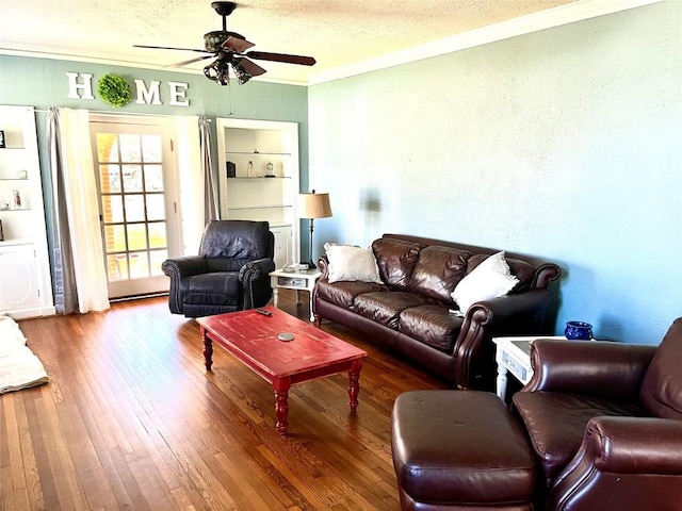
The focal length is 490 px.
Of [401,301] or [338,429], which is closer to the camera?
[338,429]

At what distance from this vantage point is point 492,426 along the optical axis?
82.1 inches

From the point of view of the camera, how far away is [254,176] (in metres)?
6.49

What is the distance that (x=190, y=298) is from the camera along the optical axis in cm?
475

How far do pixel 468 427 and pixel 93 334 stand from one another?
376cm

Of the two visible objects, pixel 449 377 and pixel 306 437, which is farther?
pixel 449 377

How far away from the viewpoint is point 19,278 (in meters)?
4.94

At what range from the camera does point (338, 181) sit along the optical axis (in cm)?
611

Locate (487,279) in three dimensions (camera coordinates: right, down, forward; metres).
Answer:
(1.07, 0.18, 3.63)

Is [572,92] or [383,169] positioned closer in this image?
[572,92]

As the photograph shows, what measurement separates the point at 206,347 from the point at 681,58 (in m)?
3.66

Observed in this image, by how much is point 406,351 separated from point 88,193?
143 inches

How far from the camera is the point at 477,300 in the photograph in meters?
3.58

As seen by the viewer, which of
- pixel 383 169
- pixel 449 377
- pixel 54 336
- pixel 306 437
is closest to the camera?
pixel 306 437

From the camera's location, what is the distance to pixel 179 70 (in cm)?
555

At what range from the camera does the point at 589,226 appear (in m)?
3.53

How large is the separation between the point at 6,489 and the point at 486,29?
4426 mm

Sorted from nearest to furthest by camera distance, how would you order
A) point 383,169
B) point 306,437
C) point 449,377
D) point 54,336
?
1. point 306,437
2. point 449,377
3. point 54,336
4. point 383,169

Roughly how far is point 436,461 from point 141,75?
5071mm

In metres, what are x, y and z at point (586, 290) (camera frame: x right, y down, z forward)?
(1.78, 0.25, 3.59)

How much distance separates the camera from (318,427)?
9.77ft

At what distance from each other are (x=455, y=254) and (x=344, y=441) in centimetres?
198

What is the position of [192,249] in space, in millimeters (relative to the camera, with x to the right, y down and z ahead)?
(-1760, -69, 5855)
